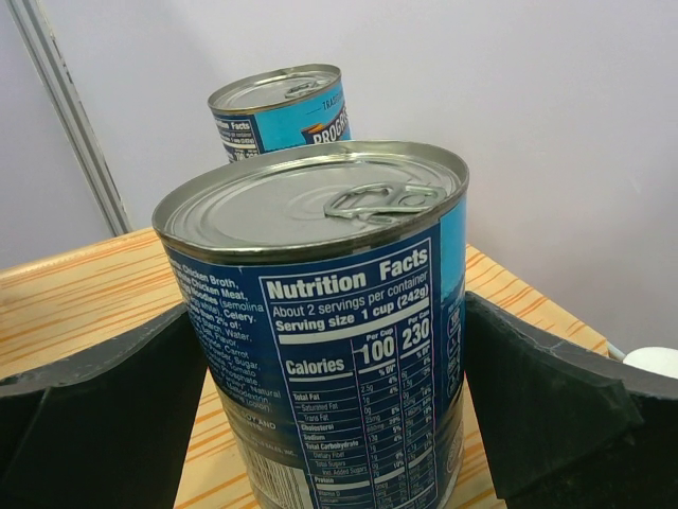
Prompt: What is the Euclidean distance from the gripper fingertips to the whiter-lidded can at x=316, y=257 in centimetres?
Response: Approximately 7.2 cm

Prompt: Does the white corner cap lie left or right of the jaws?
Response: Right

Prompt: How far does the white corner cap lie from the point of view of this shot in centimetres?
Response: Approximately 16.9 cm

